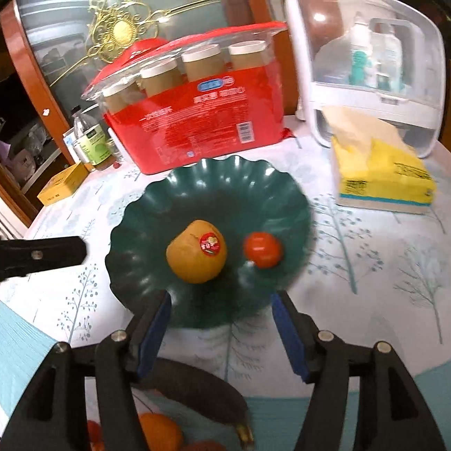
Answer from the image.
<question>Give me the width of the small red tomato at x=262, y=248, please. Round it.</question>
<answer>0.04 m</answer>
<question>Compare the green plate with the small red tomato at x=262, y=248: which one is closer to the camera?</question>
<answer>The small red tomato</answer>
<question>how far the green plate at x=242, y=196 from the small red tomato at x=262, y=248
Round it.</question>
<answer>0.10 m</answer>
